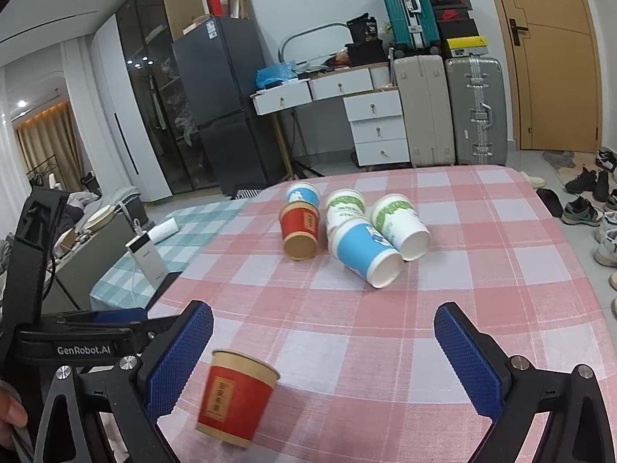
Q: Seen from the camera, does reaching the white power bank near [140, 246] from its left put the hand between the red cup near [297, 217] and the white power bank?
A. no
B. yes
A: A
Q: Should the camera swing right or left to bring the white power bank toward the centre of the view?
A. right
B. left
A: B
